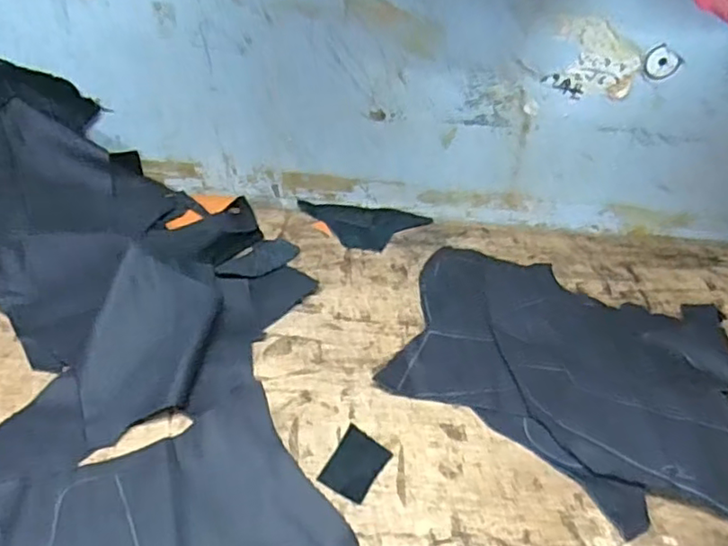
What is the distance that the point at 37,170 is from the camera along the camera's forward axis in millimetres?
586

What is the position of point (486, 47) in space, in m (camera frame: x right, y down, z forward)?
(0.114, -0.210, 0.577)

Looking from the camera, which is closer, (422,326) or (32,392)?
(32,392)

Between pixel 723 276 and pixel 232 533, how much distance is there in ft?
1.801

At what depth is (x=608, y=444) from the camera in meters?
0.467

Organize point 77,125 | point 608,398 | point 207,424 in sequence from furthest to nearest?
point 77,125
point 608,398
point 207,424

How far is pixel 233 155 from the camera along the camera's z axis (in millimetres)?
654

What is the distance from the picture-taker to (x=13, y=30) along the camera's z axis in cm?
56.8

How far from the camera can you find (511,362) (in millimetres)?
523

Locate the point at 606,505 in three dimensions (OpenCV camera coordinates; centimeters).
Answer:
(17.0, 16.3, 43.8)

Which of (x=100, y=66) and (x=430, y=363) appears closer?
(x=430, y=363)

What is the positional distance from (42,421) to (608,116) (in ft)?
1.858

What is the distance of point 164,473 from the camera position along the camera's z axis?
0.417 metres

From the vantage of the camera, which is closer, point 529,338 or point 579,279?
point 529,338

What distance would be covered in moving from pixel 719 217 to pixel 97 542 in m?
0.687

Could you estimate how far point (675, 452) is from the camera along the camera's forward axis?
18.02 inches

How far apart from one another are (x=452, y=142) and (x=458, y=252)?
0.375 ft

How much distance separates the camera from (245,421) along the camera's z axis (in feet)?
1.413

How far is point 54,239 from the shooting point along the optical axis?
546mm

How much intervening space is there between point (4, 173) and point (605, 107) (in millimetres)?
573

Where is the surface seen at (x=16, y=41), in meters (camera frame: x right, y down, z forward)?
(-0.323, -0.215, 0.575)

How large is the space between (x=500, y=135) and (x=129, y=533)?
485 mm

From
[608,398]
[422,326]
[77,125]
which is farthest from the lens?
[77,125]
